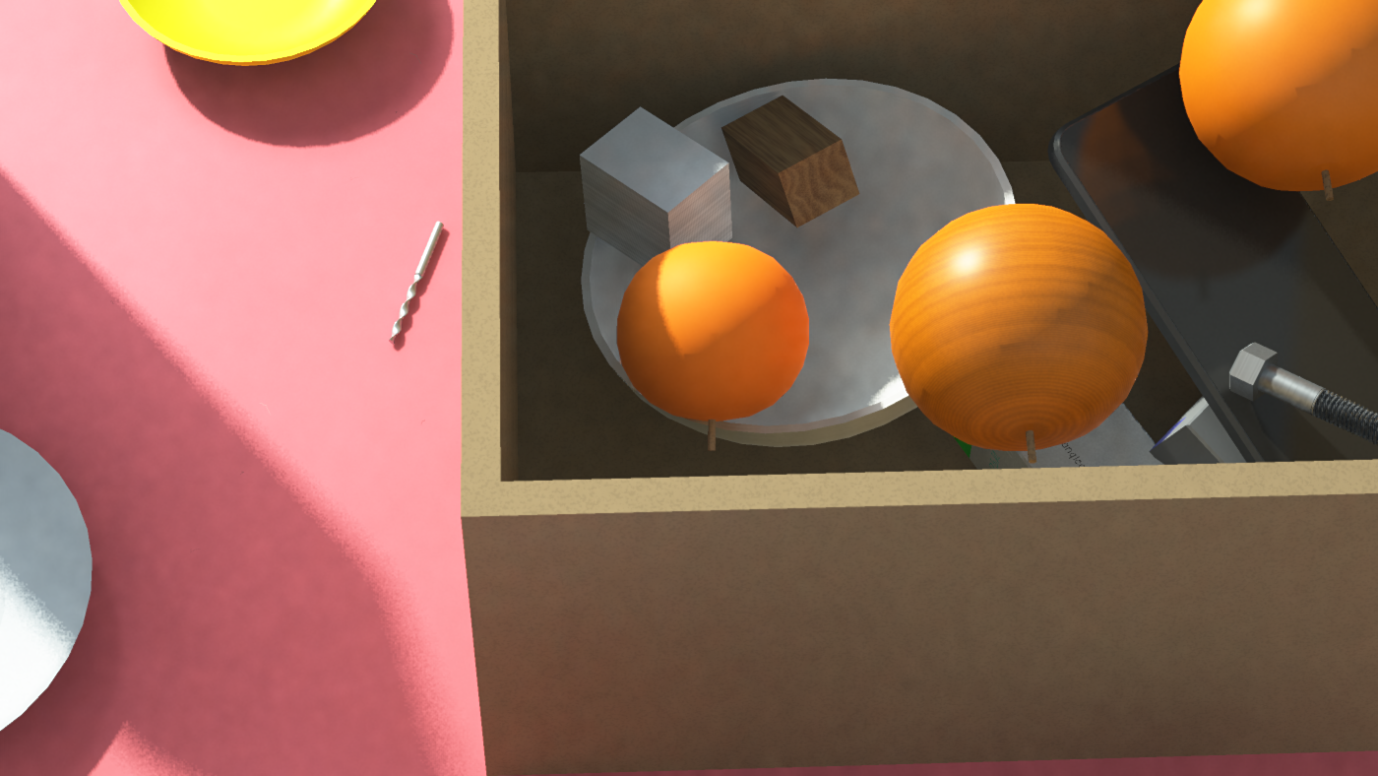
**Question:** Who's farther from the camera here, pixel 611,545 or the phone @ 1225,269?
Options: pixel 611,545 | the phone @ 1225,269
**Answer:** the phone @ 1225,269

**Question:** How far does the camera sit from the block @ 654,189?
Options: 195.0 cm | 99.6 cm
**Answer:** 99.6 cm

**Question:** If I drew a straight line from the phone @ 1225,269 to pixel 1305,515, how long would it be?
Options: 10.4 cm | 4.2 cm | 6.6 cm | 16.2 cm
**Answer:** 16.2 cm

